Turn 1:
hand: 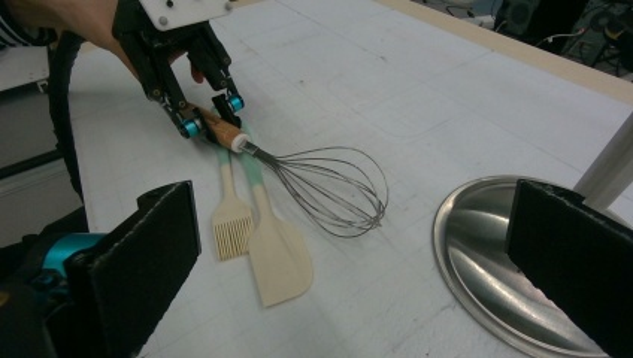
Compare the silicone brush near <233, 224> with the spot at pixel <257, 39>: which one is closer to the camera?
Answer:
the silicone brush near <233, 224>
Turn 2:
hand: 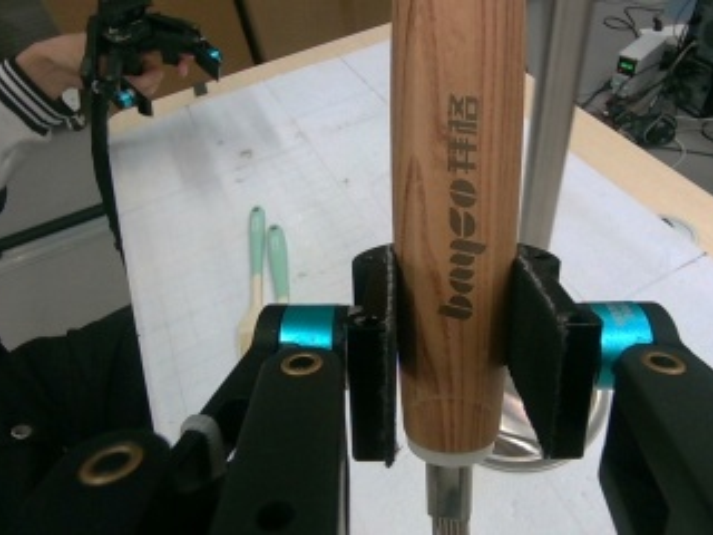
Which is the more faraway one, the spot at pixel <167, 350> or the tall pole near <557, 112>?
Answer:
the spot at pixel <167, 350>
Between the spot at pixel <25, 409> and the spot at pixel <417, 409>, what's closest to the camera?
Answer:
the spot at pixel <417, 409>
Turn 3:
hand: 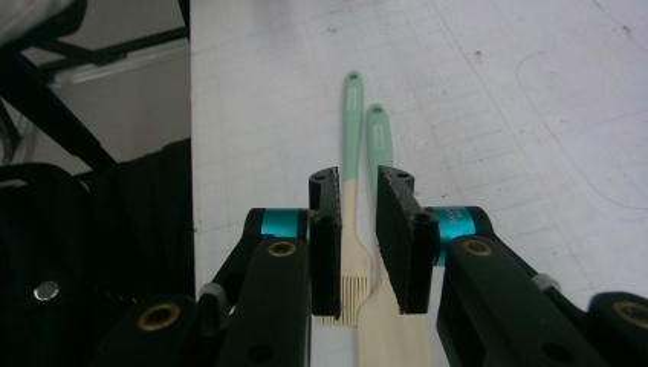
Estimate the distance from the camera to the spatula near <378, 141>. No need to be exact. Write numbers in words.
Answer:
two hundred fifty-three millimetres
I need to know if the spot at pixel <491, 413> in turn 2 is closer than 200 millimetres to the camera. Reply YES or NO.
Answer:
YES
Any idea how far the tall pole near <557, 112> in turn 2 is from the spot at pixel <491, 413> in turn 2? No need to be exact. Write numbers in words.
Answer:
one hundred fifty-one millimetres
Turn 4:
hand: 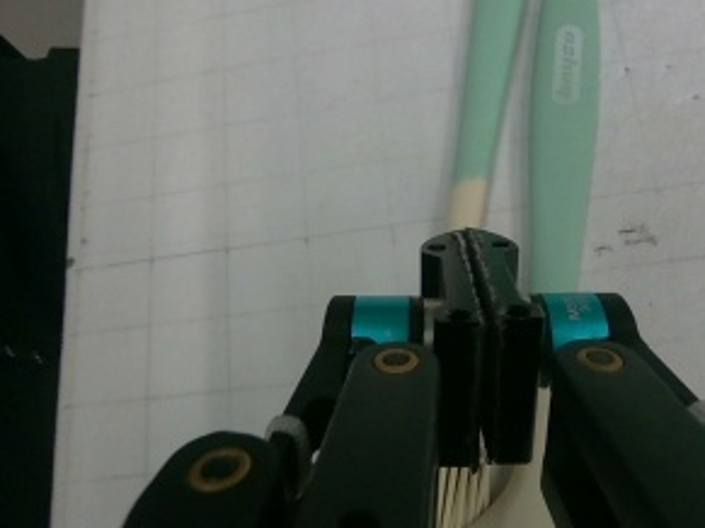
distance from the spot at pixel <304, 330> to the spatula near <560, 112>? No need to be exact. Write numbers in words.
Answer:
ninety-one millimetres
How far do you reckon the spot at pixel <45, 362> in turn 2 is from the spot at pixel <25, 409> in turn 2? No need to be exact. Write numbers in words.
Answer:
one hundred twenty-six millimetres
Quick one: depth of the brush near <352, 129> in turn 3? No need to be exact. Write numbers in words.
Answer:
two hundred sixty-two millimetres
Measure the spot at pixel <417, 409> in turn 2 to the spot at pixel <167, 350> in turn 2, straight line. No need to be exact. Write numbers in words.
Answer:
four hundred six millimetres
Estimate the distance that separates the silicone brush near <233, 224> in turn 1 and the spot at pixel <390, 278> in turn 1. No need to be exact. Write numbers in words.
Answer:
one hundred twenty-four millimetres
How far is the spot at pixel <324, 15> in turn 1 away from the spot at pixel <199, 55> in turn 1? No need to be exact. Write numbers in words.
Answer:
three hundred twenty-five millimetres
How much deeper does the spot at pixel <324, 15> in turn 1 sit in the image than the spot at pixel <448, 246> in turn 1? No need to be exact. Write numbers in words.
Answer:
three hundred fifteen millimetres
